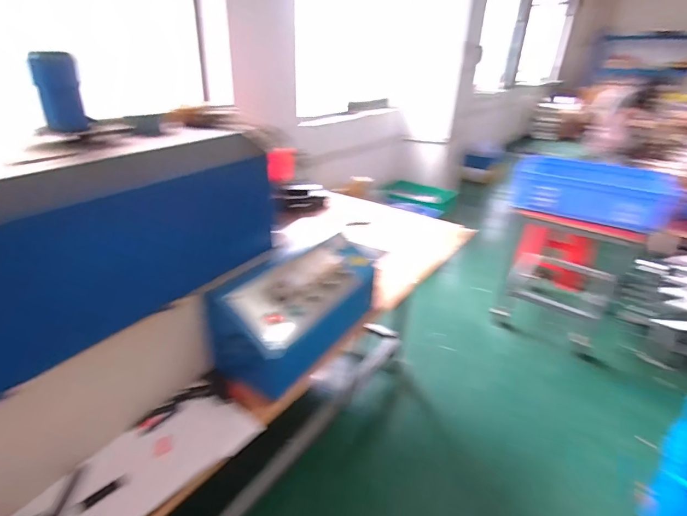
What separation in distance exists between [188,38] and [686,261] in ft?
6.357

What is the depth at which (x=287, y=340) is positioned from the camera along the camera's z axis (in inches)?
34.36

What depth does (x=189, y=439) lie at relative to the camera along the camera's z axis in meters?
0.766

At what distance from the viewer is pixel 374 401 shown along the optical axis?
172.3 cm

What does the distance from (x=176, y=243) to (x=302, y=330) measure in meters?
0.342

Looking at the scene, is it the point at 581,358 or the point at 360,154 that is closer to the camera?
the point at 581,358

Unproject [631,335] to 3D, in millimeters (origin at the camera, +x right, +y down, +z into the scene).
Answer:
(1398, 380, 2063)

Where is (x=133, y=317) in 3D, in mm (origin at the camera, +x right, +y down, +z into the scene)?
(-463, 131, 827)

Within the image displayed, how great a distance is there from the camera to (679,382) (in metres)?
1.878

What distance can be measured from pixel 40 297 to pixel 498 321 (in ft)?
7.005

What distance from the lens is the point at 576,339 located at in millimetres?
2165

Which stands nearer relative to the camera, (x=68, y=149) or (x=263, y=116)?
(x=68, y=149)

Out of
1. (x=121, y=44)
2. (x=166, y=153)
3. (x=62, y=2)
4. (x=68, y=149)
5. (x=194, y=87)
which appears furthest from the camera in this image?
(x=194, y=87)

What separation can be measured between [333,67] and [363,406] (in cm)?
204.1

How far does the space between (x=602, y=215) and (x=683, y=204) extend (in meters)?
0.448

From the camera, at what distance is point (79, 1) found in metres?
1.285

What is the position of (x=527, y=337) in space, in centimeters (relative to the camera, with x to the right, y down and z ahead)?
(103.4, 45.3, 235.3)

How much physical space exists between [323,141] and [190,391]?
2.042 metres

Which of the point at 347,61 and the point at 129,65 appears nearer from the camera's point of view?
the point at 129,65

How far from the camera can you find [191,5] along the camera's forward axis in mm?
1618

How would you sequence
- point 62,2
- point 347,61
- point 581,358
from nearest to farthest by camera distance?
point 62,2 < point 581,358 < point 347,61

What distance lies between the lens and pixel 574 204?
2119 millimetres

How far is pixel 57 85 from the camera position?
0.651m
